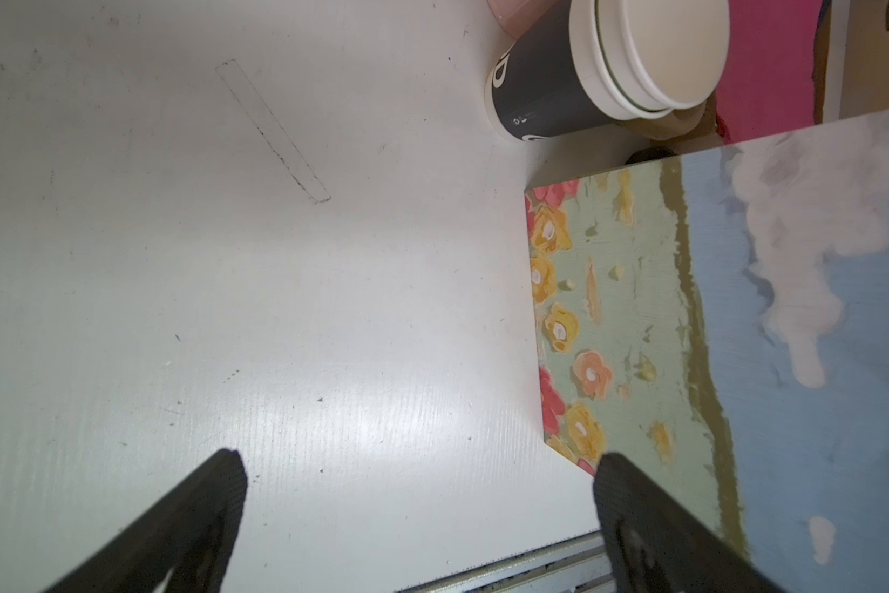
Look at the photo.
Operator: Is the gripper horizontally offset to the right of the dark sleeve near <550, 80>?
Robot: no
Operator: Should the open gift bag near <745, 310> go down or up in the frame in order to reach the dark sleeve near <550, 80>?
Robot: up
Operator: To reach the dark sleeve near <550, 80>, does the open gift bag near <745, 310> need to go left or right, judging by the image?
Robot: left
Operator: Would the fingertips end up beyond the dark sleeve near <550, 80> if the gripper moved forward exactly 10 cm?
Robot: no
